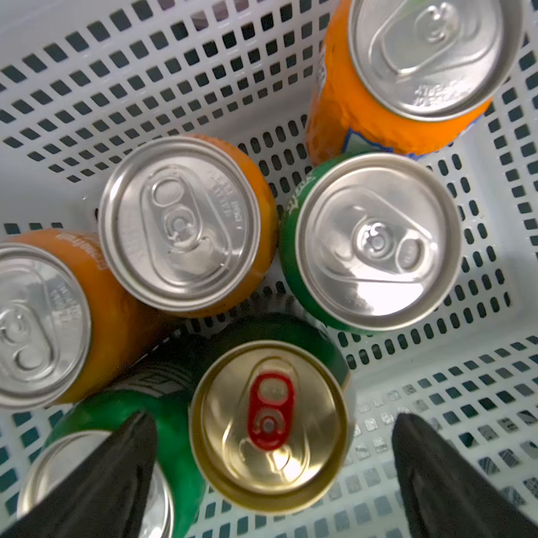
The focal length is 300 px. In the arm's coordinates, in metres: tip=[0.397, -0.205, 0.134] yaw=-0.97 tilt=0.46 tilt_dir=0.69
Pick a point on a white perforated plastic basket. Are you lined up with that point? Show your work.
White perforated plastic basket: pixel (11, 103)
Where the gripper would land: (276, 419)
Offset right in the image: about -0.127 m
Offset up in the image: about 0.120 m
Image right, in the arm's axes = (cos(yaw), sin(yaw)) = (cos(-0.97), sin(-0.97)) = (0.565, -0.825)
Image up, in the arm's axes = (-sin(yaw), cos(yaw)) = (0.825, 0.565)
Move = offset right * image right + offset up * image up = -0.127 * (0.565, -0.825) + 0.120 * (0.825, 0.565) = (0.027, 0.173) m
Target = tip + move = (0.397, -0.205) + (0.027, 0.173) = (0.424, -0.032) m
Length of the move = sqrt(0.027^2 + 0.173^2) = 0.175 m
Lined up (within 0.02 m)? 0.175 >= 0.02, so no
